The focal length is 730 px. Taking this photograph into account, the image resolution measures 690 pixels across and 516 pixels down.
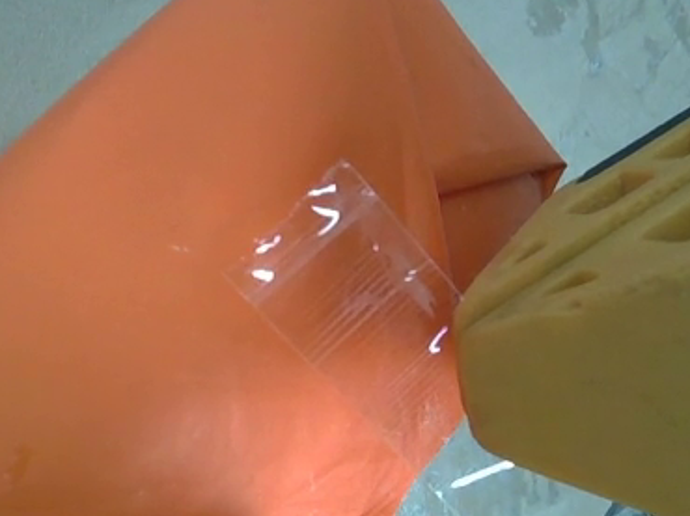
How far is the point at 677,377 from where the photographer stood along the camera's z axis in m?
0.071

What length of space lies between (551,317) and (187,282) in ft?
0.137

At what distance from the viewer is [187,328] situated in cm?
8.6

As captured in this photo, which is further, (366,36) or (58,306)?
(366,36)

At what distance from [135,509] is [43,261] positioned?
3.0 cm

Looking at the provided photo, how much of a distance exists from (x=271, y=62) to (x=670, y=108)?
18.85 inches

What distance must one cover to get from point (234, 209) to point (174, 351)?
0.020m

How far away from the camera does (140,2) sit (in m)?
0.265

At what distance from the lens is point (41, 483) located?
0.073 meters

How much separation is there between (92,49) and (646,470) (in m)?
0.231

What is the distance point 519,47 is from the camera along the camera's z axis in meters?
0.414

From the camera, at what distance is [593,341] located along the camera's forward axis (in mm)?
75

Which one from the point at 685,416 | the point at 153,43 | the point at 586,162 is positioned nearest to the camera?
the point at 685,416

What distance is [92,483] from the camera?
77 millimetres

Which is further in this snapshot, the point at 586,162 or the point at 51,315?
the point at 586,162

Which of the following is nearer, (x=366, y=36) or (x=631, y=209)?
(x=631, y=209)

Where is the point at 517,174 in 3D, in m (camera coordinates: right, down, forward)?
(0.029, -0.014, 0.131)

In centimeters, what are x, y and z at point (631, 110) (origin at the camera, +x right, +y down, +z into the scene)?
(17.8, -9.1, 48.3)

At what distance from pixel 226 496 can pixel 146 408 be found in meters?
0.016

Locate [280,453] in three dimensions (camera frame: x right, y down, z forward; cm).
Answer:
(-0.8, 2.6, 9.3)

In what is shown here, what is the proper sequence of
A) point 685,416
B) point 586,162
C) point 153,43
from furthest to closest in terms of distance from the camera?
1. point 586,162
2. point 153,43
3. point 685,416

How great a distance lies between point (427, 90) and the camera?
118 millimetres

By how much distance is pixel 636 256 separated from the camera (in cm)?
7.8
